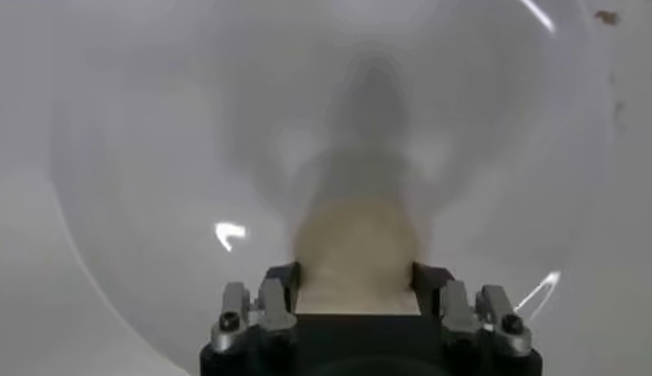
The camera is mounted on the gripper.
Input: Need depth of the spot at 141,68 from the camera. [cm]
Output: Around 24.9 centimetres.
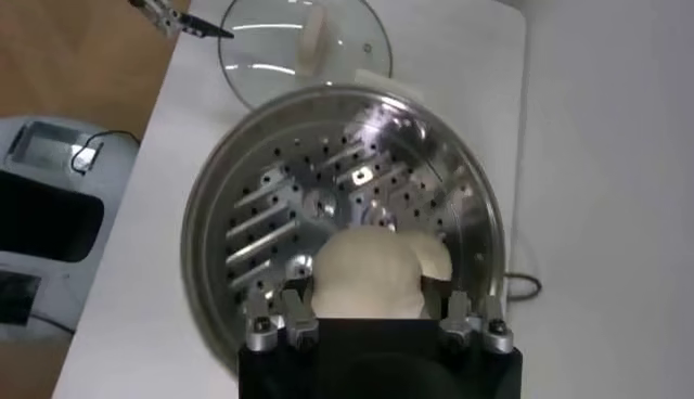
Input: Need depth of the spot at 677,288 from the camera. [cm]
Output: Around 35.2 centimetres.
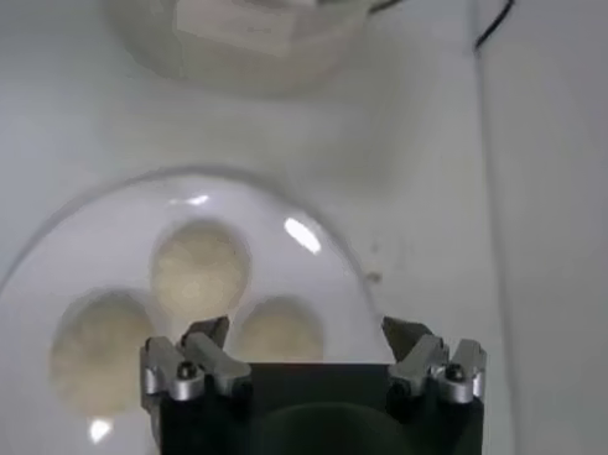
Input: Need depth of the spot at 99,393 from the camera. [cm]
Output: Around 30.5 centimetres.
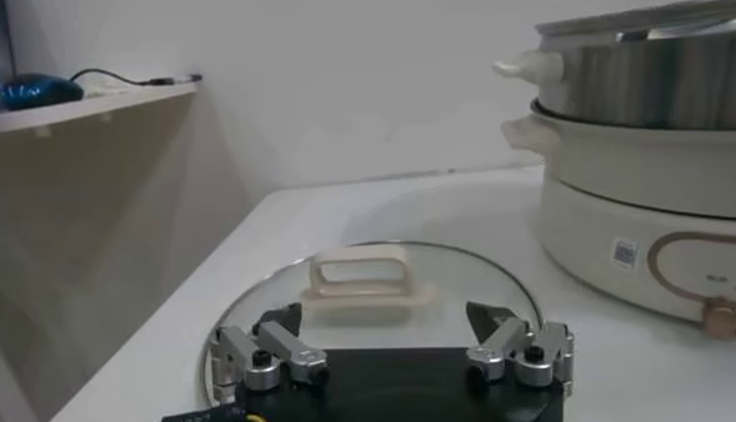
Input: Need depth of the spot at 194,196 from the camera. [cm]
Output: Around 77.7 centimetres.
